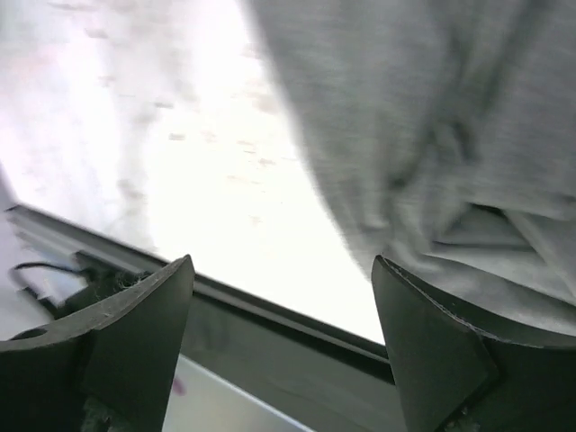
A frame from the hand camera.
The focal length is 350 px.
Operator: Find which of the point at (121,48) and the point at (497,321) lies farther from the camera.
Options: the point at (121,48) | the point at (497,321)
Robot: the point at (121,48)
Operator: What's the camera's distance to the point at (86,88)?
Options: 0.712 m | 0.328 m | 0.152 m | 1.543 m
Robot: 0.328 m
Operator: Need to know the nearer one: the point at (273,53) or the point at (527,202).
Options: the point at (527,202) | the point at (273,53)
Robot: the point at (527,202)
